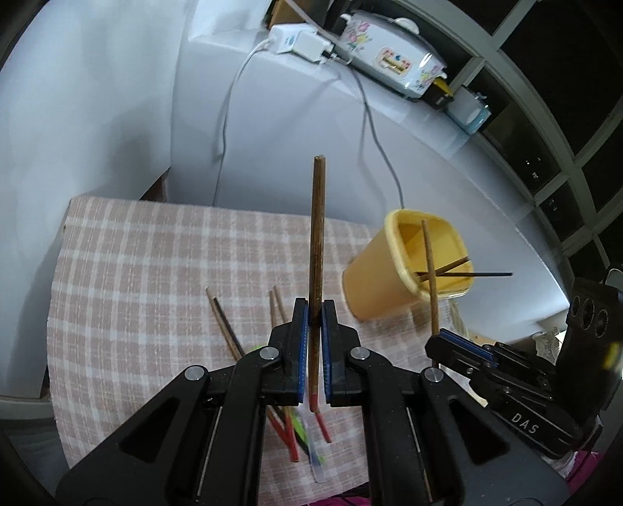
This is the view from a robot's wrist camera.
farther from viewpoint the point at (x=299, y=68) vs the point at (x=205, y=186) - The point at (x=205, y=186)
depth reading for the point at (x=212, y=315) - 25.6 cm
distance from the point at (x=484, y=106) to the point at (x=312, y=313) - 97.7 cm
the point at (x=441, y=188)/the point at (x=312, y=313) farther from lens - The point at (x=441, y=188)
